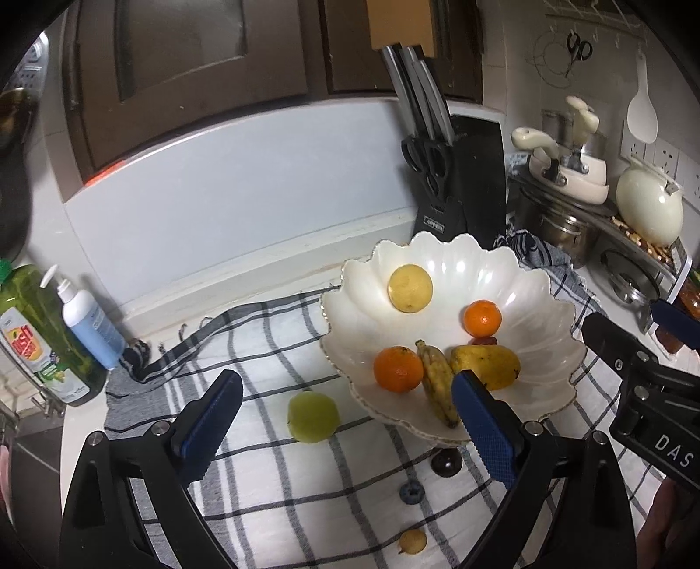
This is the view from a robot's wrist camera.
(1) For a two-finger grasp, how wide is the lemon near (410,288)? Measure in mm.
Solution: Approximately 55 mm.
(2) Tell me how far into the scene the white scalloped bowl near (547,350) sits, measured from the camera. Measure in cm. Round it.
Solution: About 24 cm from the camera.
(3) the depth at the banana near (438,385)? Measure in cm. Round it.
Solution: 23 cm or so.
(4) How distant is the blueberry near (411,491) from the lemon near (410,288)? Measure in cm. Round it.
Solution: It's about 21 cm.
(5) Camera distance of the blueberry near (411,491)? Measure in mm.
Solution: 175 mm.
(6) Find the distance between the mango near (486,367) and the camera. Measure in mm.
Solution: Somewhere near 224 mm.
